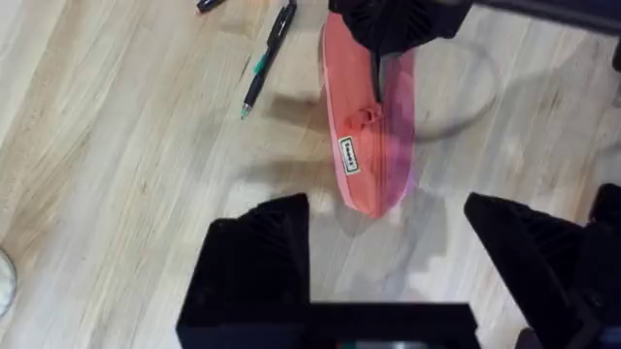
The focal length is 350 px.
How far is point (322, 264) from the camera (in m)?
0.384
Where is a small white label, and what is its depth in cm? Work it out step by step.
Pixel: (345, 142)
Edges: (345, 138), (353, 173)
Span in pixels = √((353 - 345)² + (173 - 138)²) = 36 px
True span ≈ 3.5 cm
Depth = focal length · true span / span in pixels = 350 · 3.5 / 36 = 34.0 cm
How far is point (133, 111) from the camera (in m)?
0.403
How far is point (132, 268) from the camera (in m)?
0.390
